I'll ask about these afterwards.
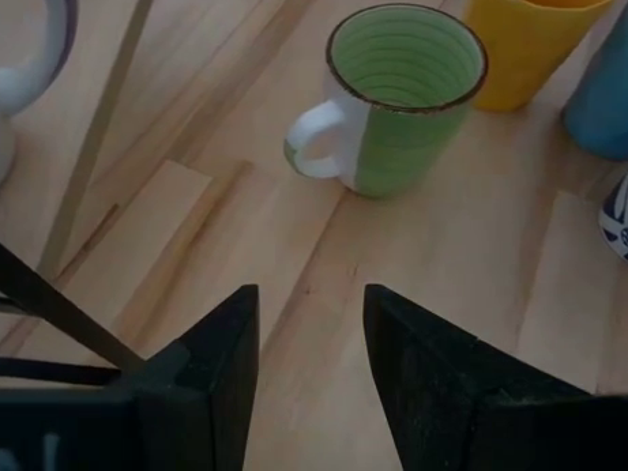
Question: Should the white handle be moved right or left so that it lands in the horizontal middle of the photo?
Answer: right

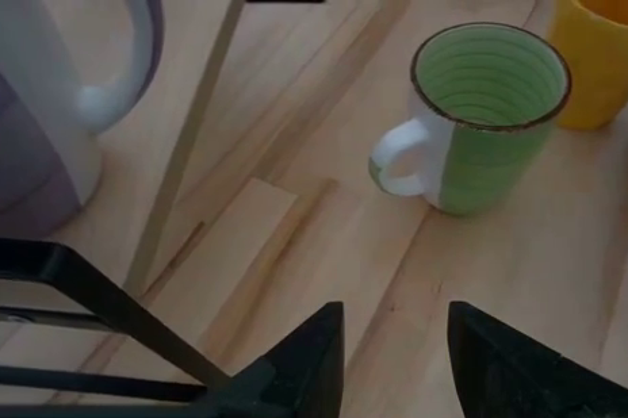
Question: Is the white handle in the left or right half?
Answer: left

